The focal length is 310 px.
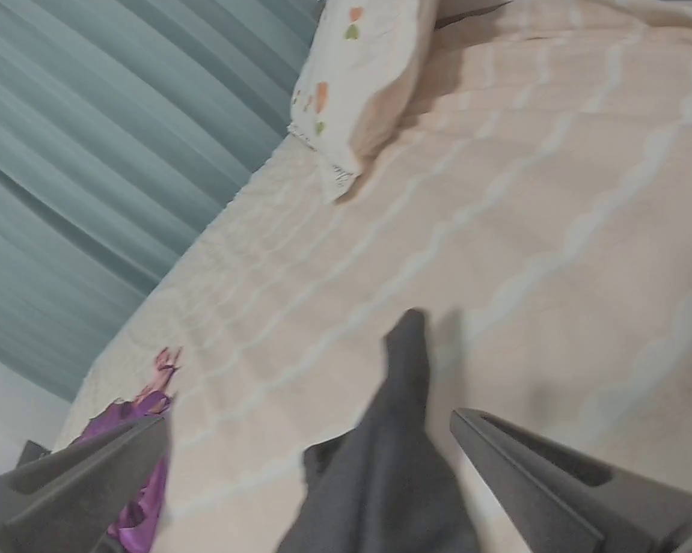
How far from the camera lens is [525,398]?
13.3 cm

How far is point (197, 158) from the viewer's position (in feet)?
4.005

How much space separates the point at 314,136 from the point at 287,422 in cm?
41.9

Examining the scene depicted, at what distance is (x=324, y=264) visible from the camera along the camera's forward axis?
12.65 inches

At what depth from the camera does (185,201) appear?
1.309 metres

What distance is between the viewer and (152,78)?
3.211 feet

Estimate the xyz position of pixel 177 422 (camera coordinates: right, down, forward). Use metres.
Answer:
(-0.209, 0.189, 0.339)

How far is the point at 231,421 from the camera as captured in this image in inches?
10.53

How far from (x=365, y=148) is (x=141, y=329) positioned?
0.893m

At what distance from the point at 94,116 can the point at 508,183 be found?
155.3 centimetres

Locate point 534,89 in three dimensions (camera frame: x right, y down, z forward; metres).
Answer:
(0.182, -0.170, 0.244)

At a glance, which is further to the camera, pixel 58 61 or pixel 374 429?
pixel 58 61

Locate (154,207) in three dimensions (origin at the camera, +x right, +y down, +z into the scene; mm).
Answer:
(-903, -329, 1284)

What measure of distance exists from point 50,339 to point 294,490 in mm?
2475

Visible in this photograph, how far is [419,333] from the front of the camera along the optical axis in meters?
0.167

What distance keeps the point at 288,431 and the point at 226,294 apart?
1.010 feet

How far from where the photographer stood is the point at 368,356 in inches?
8.37

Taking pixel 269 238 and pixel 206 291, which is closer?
pixel 269 238

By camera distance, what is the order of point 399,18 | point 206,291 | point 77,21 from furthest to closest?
point 77,21 → point 206,291 → point 399,18

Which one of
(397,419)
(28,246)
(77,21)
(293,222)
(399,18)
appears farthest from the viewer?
(28,246)

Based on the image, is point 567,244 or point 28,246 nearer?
point 567,244

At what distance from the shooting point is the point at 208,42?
0.975m

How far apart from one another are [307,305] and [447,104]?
0.285 metres
